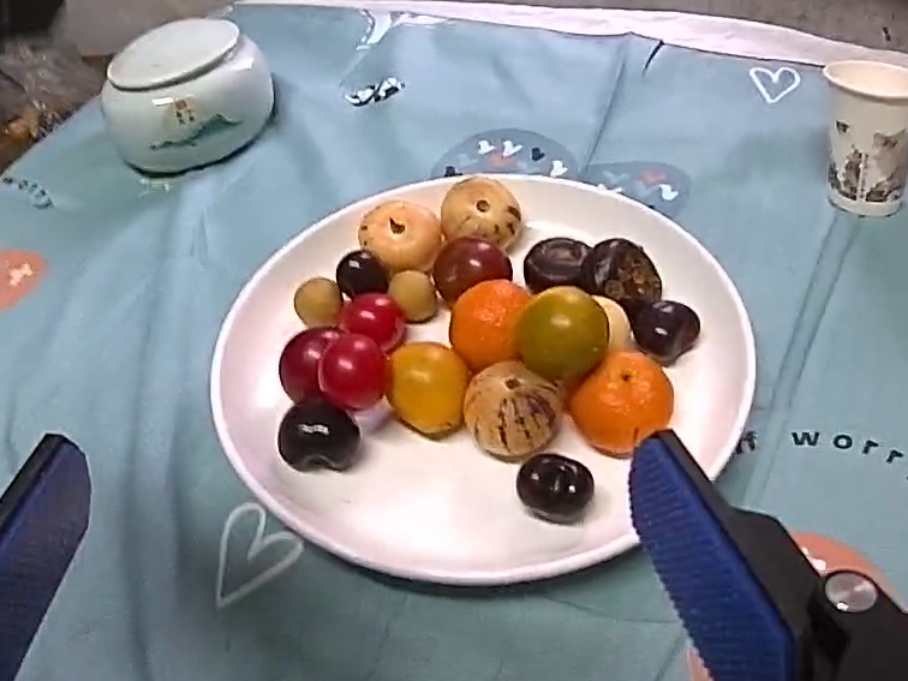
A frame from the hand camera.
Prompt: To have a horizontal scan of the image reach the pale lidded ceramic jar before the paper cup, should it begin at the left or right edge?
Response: left

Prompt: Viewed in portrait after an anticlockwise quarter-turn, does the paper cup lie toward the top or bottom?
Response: top

